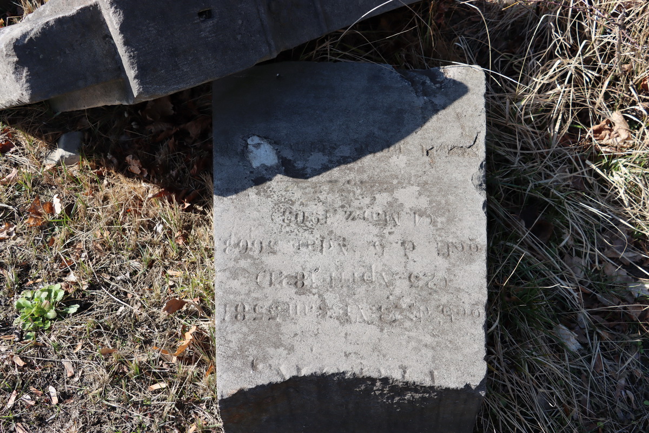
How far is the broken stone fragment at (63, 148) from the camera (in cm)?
301.2
